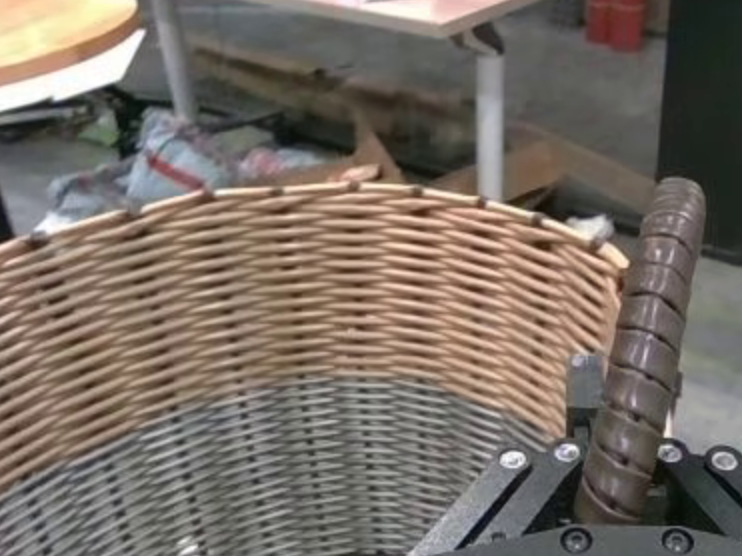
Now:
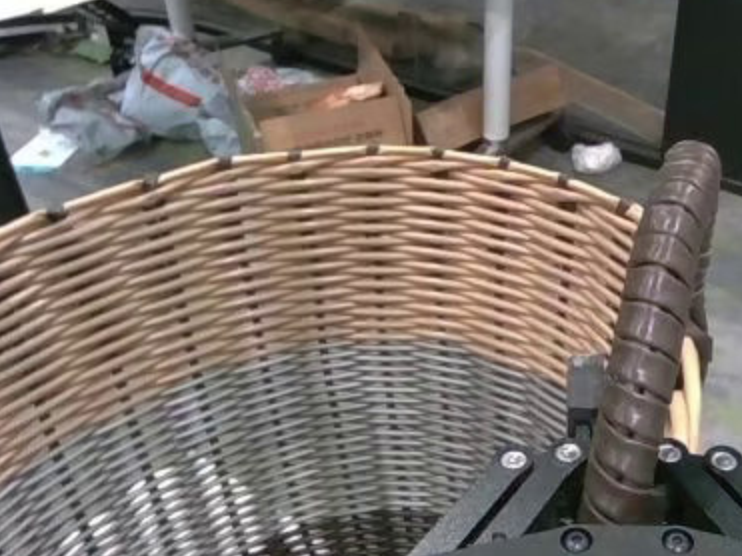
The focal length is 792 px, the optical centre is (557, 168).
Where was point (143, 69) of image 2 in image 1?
[148, 153]
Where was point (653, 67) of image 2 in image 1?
[644, 136]
